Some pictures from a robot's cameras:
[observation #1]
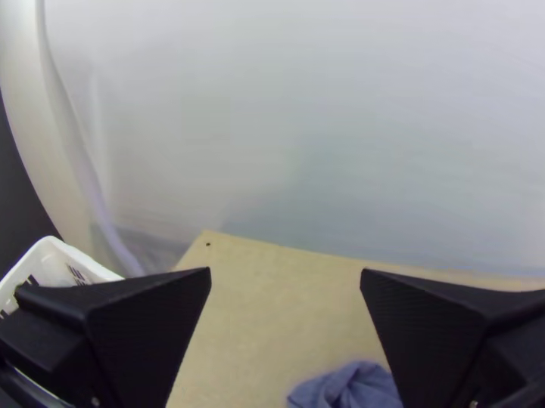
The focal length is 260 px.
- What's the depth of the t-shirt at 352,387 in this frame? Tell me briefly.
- 162 millimeters from the camera.
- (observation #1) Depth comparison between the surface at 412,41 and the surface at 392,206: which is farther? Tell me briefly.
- The surface at 392,206, I'd say.
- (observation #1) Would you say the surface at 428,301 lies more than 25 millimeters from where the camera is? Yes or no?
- yes
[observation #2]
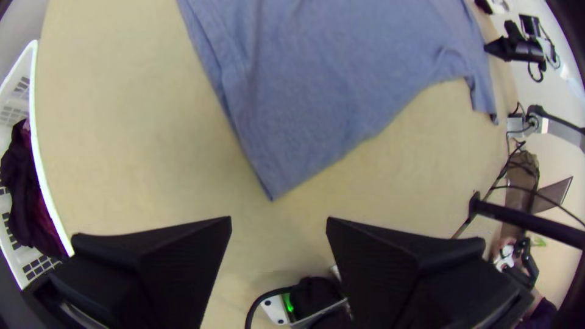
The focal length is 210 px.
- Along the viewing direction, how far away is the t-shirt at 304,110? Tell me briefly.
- I'd say 192 millimeters.
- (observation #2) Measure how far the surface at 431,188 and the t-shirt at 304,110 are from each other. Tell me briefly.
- It comes to 211 millimeters.
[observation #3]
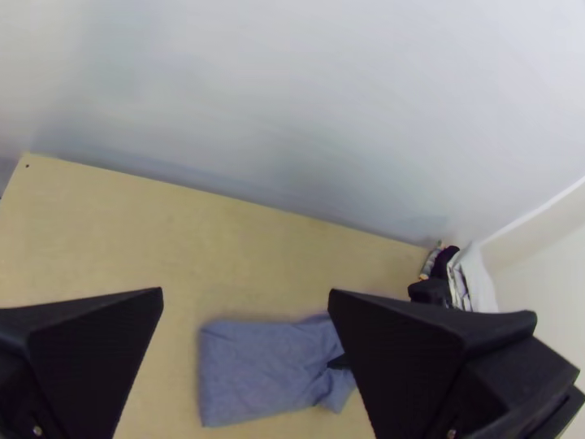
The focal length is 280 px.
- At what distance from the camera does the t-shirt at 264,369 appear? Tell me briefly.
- The depth is 388 millimeters.
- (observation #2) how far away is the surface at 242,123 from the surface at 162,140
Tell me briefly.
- Close to 77 millimeters.
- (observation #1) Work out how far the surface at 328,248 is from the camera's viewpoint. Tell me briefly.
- I'd estimate 423 millimeters.
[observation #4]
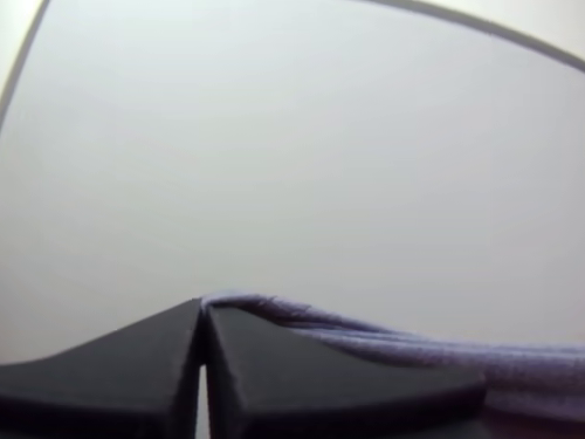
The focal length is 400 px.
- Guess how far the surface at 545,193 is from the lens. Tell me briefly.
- The depth is 671 millimeters.
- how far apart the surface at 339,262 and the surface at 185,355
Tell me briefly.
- Estimated: 611 millimeters.
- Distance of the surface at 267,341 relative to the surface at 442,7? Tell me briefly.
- Around 849 millimeters.
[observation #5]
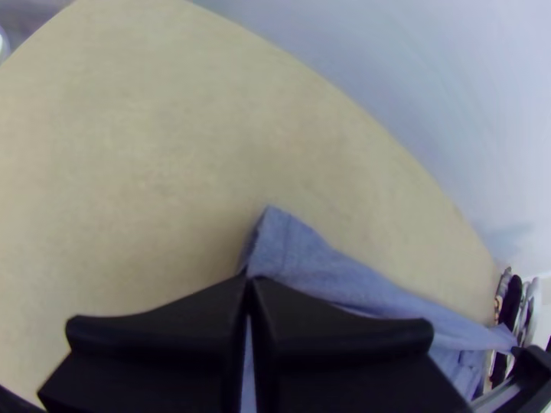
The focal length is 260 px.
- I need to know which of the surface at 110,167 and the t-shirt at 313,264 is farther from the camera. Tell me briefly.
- The t-shirt at 313,264 is the farther one.
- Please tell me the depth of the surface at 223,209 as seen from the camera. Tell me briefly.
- Roughly 172 millimeters from the viewpoint.
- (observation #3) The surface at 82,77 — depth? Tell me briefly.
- Depth: 306 millimeters.
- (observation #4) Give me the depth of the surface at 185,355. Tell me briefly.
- It's about 62 millimeters away.
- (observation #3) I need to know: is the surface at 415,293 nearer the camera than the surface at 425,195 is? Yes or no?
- yes
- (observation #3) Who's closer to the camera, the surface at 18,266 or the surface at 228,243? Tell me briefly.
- Looks like the surface at 18,266.
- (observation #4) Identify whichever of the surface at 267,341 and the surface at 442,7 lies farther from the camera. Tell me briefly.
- The surface at 442,7, by depth.
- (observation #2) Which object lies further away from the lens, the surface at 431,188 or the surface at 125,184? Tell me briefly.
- The surface at 431,188 is the more distant one.
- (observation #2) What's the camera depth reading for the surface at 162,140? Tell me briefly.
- Around 172 millimeters.
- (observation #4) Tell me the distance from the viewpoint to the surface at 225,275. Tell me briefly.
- It's 661 millimeters away.
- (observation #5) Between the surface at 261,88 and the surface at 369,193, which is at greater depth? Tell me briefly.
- The more distant is the surface at 369,193.
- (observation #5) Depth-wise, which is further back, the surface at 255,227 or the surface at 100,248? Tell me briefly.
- The surface at 255,227 lies farther out.
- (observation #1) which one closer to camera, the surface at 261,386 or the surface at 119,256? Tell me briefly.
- The nearer one is the surface at 261,386.
